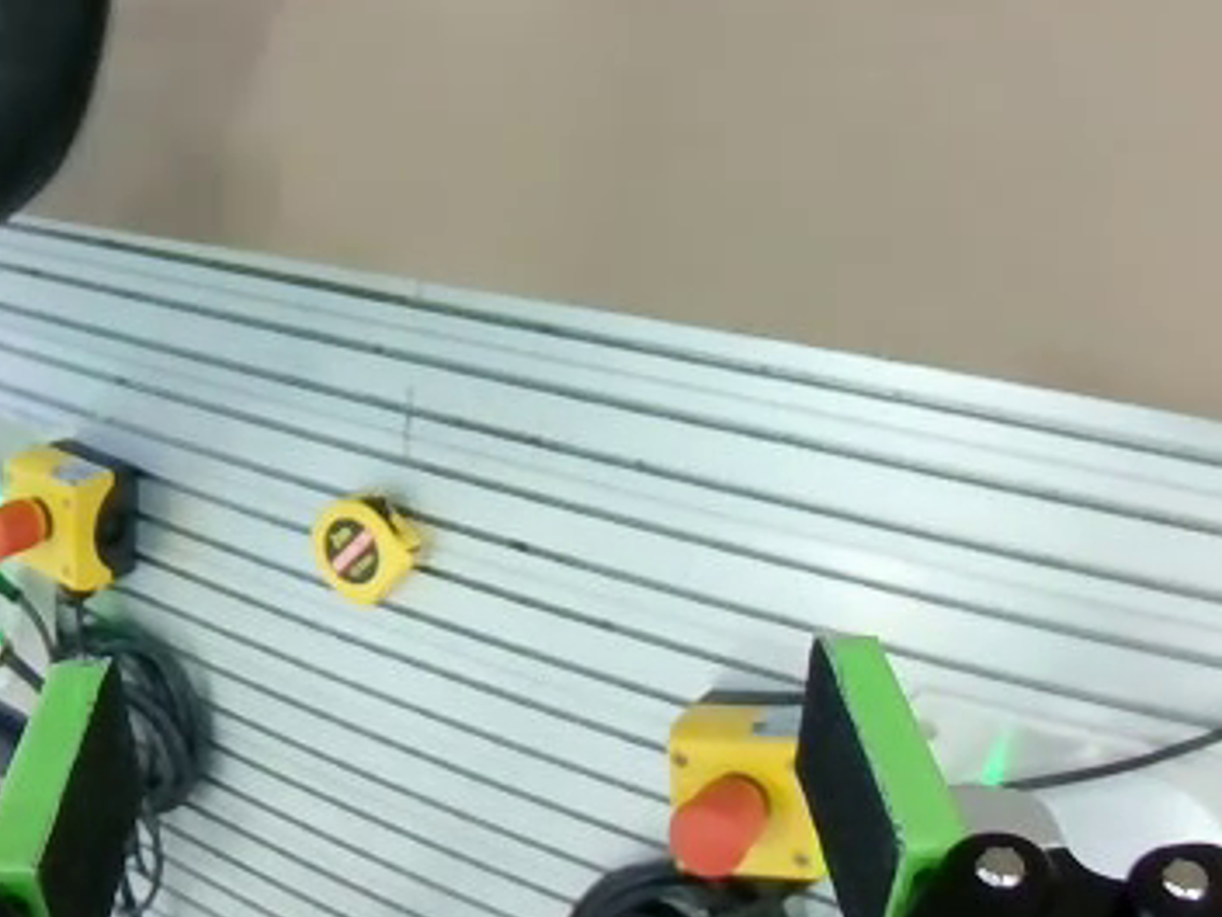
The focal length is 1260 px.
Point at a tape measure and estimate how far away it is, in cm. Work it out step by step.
Position in the image: (366, 543)
Endpoints: (328, 508), (396, 577)
Size in the image = sqrt((396 - 328)**2 + (577 - 508)**2) = 97 px
Actual size ~ 5.5 cm
Distance from the camera = focal length * actual size / size in the image = 1260 * 5.5 / 97 = 71.4 cm
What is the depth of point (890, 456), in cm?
55.2
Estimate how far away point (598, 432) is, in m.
0.634
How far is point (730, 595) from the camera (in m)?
0.607
